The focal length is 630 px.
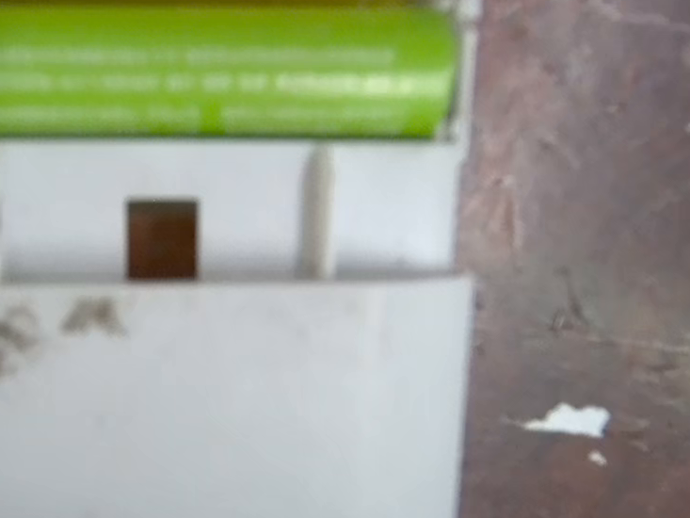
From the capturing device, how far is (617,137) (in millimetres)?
86

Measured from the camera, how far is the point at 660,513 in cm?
10.5

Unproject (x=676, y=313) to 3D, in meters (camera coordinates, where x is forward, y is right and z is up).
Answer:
(0.095, 0.040, -0.007)

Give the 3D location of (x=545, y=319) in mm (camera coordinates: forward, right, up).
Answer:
(91, 24, -8)

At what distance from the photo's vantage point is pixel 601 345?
0.094 m

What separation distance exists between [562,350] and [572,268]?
0.034 feet

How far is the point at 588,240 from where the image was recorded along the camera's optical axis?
0.089m

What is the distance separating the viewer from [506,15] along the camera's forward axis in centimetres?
7.9

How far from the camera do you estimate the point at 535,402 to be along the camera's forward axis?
94 mm

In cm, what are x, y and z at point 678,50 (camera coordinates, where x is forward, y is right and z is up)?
(8.6, 3.5, 2.1)

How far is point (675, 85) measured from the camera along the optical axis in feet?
0.284

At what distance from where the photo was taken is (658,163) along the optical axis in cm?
8.9

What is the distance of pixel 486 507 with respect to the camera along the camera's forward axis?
0.317 feet
